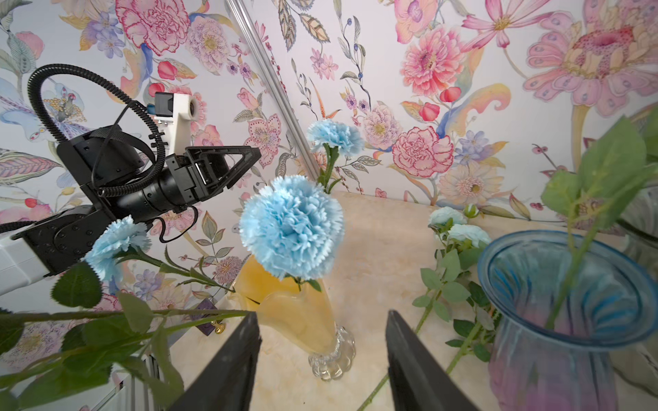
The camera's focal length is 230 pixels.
After exchanging the two side halves of this picture, would the left half contain the green flower stem near (x=478, y=326)? -> Yes
Would you agree or disagree with calling it a mistake to say the green flower stem near (x=478, y=326) is left of the gripper from the camera's view? -> Agree
After mirroring the image left-to-right, which would appear higher, the vase near (x=291, y=307) or the blue carnation near (x=291, y=221)? -> The blue carnation
If the gripper was sweeping rightward in the camera view to line up with the vase near (x=291, y=307) and stopped now, which describes its error, overshot or stopped short? -> Overshot
